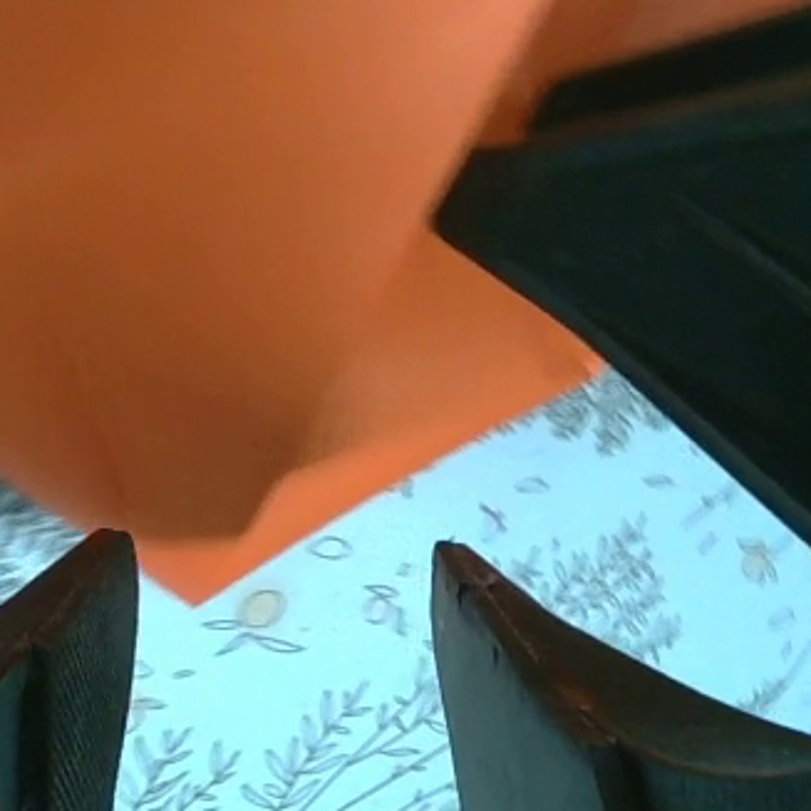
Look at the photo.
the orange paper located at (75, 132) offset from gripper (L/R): 3.2 centimetres to the left
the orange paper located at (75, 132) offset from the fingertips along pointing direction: 4.6 centimetres
